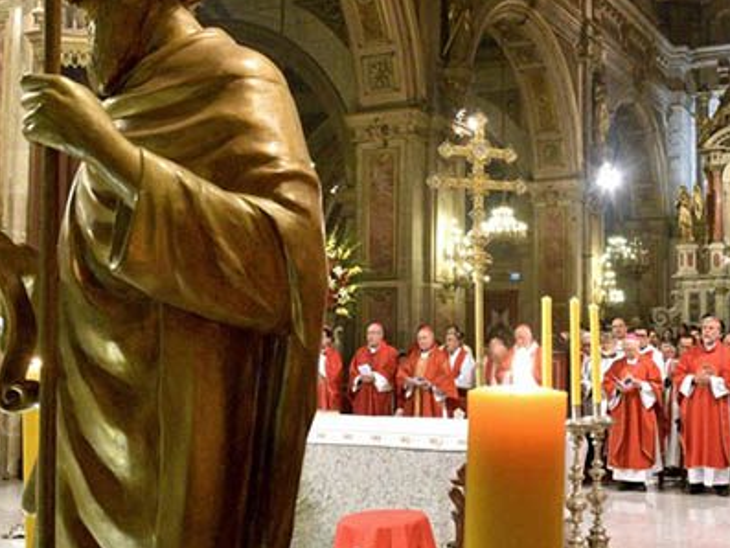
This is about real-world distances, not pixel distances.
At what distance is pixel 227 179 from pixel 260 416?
15.2 inches

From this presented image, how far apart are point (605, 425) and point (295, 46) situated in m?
12.4

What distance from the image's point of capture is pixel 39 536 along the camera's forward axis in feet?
5.51

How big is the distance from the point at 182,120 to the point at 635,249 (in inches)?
924

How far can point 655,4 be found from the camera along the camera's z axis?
26120 mm

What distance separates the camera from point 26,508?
194 cm

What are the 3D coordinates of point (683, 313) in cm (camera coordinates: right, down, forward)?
(707, 88, 2434)

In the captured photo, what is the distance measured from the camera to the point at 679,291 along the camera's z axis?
24460 millimetres

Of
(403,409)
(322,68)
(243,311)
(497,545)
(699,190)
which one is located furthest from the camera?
(699,190)

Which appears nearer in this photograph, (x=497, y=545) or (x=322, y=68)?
(x=497, y=545)

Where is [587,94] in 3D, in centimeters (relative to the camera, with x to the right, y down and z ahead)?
(418, -337, 2052)

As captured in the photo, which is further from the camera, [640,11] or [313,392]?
[640,11]

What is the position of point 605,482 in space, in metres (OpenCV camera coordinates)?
(2.71, 2.34, 12.37)

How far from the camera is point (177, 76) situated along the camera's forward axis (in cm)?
182

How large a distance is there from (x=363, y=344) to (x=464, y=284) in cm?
166

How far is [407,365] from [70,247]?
1124cm

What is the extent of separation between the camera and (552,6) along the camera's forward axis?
62.8 feet

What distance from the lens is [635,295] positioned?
82.0 ft

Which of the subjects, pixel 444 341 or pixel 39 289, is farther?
pixel 444 341

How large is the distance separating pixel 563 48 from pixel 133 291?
18826mm

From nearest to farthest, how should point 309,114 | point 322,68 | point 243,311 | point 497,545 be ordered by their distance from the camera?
1. point 497,545
2. point 243,311
3. point 322,68
4. point 309,114

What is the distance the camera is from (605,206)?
79.3 ft

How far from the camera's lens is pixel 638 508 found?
33.6 ft
